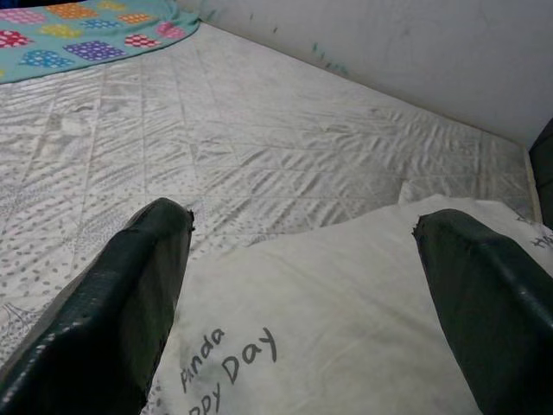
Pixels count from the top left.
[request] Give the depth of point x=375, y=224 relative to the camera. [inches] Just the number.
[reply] 18.7
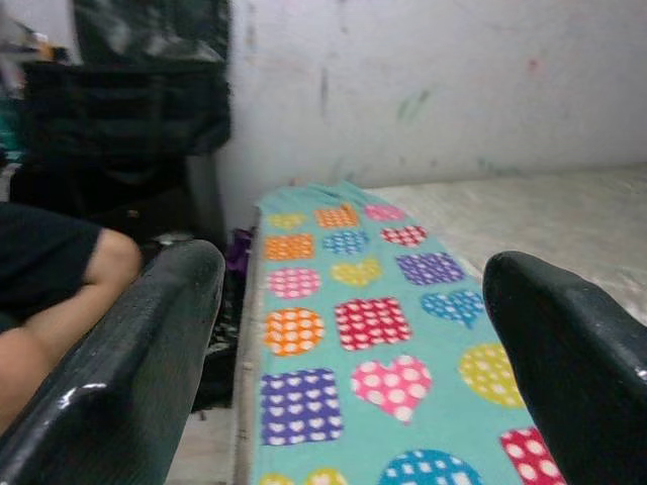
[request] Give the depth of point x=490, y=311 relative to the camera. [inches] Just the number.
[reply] 4.0
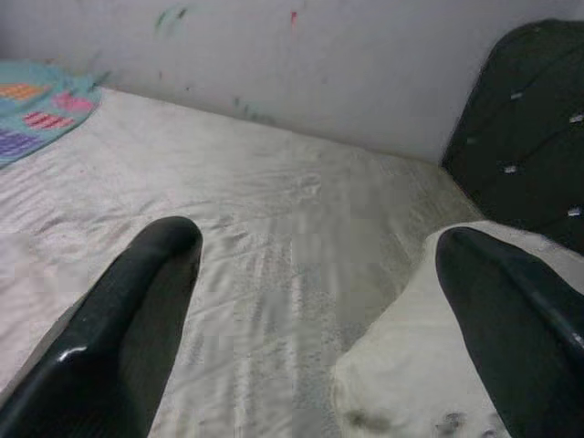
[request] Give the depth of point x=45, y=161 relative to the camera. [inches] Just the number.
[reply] 32.0
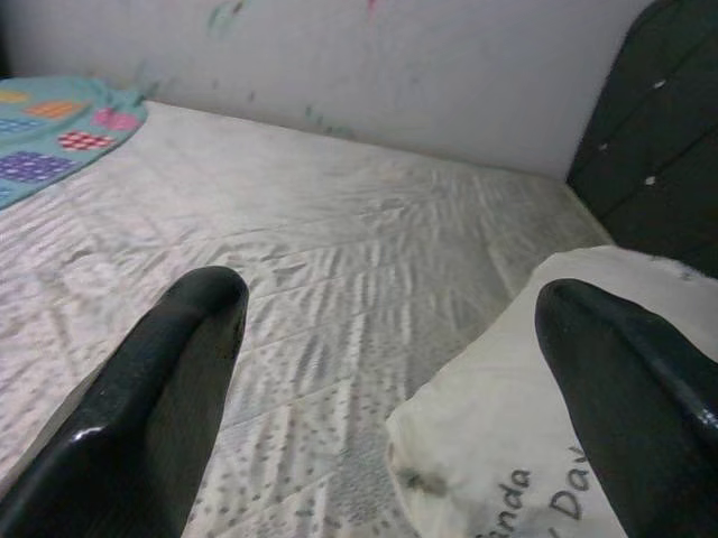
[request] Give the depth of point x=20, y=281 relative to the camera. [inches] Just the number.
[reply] 24.4
